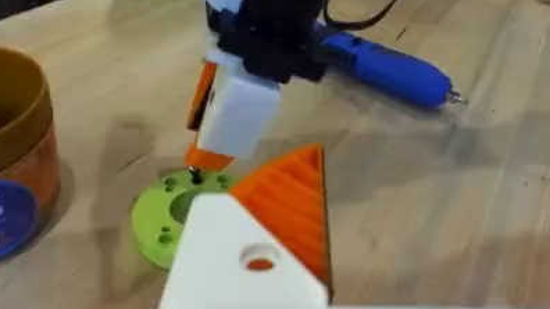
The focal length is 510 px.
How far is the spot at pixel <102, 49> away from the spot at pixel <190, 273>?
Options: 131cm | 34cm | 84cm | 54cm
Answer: 54cm
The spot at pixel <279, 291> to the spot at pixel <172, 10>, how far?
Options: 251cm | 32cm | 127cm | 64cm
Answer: 64cm
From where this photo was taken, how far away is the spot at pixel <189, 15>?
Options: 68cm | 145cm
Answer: 68cm
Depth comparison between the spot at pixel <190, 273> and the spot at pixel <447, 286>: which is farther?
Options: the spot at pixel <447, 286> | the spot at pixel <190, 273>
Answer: the spot at pixel <447, 286>
